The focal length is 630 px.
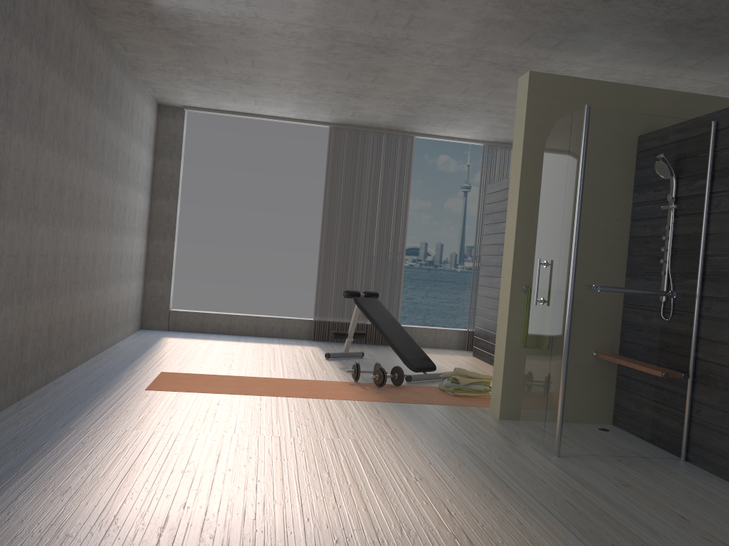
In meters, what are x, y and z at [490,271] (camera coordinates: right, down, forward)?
(1.49, -0.02, 7.47)

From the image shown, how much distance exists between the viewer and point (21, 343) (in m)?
3.91

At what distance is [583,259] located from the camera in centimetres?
370

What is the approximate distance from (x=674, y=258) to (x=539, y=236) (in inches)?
32.3

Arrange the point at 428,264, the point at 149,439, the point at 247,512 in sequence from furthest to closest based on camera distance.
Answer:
the point at 428,264, the point at 149,439, the point at 247,512

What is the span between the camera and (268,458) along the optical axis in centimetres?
325

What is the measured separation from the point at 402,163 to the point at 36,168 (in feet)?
16.3

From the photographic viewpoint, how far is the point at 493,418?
4.57 meters

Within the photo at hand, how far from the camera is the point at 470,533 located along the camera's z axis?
2.52 metres

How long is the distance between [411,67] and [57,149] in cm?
292

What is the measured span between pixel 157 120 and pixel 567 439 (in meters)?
6.17

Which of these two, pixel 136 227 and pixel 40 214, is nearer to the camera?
pixel 40 214

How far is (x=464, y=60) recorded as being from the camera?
5.15m

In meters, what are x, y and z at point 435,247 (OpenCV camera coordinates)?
(4.28, -1.53, 38.11)

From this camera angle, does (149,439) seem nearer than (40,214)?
Yes

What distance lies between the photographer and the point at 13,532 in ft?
7.24

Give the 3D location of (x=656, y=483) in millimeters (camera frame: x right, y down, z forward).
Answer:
(1553, 1124, 3363)

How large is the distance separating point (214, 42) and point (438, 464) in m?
3.84

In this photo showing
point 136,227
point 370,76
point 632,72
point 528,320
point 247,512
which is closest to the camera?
point 247,512

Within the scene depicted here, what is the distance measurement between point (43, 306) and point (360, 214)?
4.46 m

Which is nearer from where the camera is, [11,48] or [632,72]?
[11,48]

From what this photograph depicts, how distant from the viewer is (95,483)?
2715 millimetres

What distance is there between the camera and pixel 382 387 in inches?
212
